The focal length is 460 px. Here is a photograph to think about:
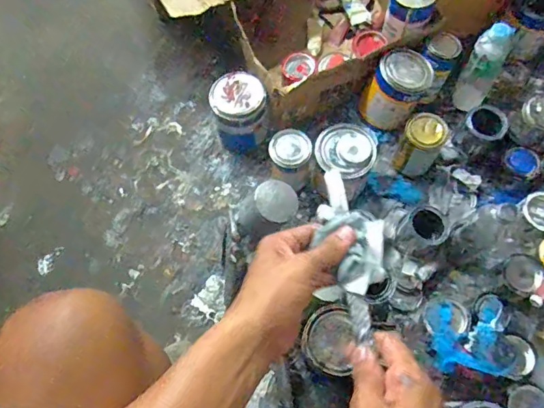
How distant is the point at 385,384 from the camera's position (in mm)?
358

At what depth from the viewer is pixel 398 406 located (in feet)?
1.079

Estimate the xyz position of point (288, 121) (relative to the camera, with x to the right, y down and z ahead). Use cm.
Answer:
(3.3, -16.5, 91.9)

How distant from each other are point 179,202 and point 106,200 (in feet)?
0.482

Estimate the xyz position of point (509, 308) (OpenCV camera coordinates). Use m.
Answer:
(0.384, 0.169, 0.745)

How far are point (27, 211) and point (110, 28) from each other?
1.560 feet

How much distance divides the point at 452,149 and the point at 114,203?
66.7cm

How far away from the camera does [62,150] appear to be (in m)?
0.983

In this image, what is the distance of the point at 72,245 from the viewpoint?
88.2cm

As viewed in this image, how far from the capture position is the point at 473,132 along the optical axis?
2.851 ft

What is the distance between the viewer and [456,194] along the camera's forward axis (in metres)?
0.880

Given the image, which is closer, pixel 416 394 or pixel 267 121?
pixel 416 394

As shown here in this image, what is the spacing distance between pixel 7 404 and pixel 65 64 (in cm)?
89.5

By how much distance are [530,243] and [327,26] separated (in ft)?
2.025

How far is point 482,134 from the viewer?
0.865 m

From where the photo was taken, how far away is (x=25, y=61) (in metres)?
1.028

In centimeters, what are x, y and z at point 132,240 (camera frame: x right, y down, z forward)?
(-26.7, 7.0, 88.3)

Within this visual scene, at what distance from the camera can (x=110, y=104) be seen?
1.038m

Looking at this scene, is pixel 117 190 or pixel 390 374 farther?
pixel 117 190

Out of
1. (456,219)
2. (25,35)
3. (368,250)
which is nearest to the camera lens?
(368,250)

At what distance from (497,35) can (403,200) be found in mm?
328

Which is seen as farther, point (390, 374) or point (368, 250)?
point (368, 250)

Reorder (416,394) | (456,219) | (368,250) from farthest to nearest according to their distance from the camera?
(456,219), (368,250), (416,394)
